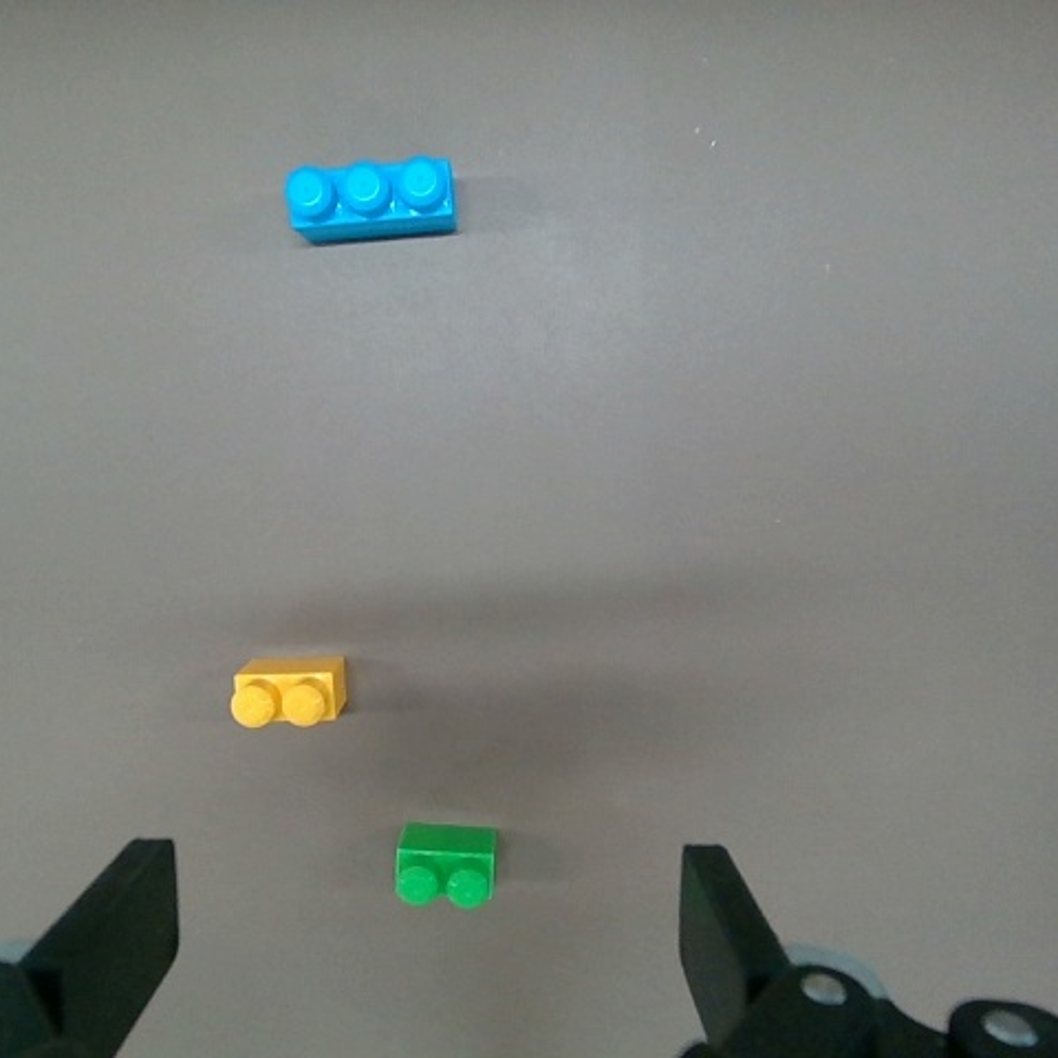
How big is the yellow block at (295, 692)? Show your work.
Real size ≈ 6.6 cm
Edges: (234, 692), (344, 692)
Size in pixels = 344 − 234 = 110 px
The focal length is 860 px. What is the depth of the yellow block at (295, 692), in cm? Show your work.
Depth = focal length × real size ÷ size in pixels = 860 × 6.6 ÷ 110 = 51.6 cm
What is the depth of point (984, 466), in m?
0.541
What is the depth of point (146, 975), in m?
0.140
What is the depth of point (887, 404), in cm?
53.7
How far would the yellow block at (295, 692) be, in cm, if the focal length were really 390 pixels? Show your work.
Depth = focal length × real size ÷ size in pixels = 390 × 6.6 ÷ 110 = 23.4 cm
